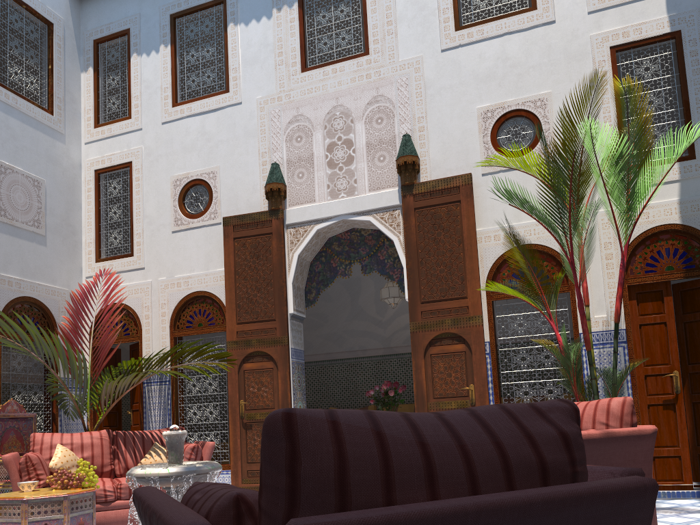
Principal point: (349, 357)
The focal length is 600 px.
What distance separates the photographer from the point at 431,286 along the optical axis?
187 inches

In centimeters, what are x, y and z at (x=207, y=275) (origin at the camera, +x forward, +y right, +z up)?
(555, -132, 76)

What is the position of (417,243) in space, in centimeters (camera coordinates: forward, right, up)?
(482, 54, 92)

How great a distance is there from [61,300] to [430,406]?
370cm

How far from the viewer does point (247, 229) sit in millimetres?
5334

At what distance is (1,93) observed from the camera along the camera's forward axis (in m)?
5.33

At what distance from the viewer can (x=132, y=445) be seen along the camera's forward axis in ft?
14.7

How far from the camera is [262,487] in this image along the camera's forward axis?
0.81 metres

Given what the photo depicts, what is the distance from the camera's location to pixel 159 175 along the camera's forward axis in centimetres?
584

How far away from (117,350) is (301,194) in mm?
2566

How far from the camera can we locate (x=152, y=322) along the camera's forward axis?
18.8 feet

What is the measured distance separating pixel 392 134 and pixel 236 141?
1.51m

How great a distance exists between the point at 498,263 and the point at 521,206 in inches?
43.7

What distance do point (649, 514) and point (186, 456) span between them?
376 centimetres

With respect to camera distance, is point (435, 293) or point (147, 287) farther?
point (147, 287)

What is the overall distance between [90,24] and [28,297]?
3.09m

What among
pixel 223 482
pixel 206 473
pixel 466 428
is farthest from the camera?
pixel 223 482

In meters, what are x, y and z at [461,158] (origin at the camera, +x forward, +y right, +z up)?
(4.81, 0.89, 1.59)

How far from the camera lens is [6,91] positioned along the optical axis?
5.38m

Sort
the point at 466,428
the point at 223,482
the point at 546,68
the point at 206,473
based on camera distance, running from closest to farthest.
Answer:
the point at 466,428
the point at 206,473
the point at 546,68
the point at 223,482

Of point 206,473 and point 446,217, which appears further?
point 446,217

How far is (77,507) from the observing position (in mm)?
3833

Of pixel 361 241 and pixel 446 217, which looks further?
pixel 361 241
